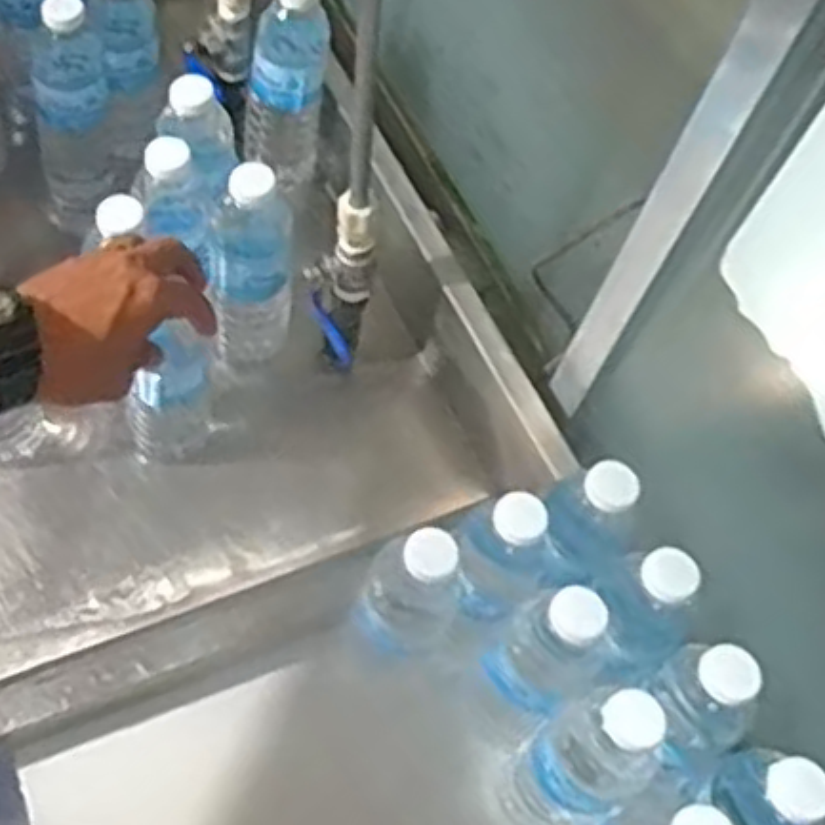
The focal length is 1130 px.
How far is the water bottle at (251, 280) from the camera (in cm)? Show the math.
Opposite edges: (248, 161), (254, 368)
Actual size ≈ 15.7 cm
Size in the image = √((254 − 248)² + (368 − 161)²) = 207 px
Distance from the camera = focal length × actual size ÷ size in the image = 1130 × 15.7 ÷ 207 = 85.7 cm
